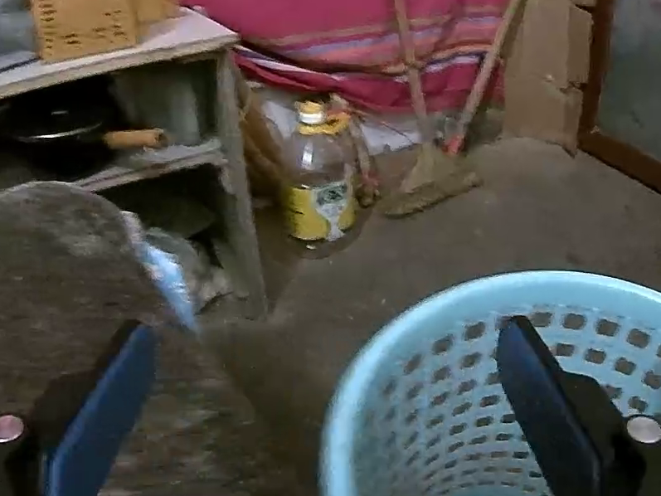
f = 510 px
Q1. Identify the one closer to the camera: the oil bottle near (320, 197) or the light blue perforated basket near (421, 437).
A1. That's the light blue perforated basket.

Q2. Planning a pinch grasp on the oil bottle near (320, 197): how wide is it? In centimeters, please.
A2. Maybe 14.5 centimeters.

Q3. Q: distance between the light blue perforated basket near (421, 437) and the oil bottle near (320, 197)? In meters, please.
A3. They're about 0.806 meters apart.

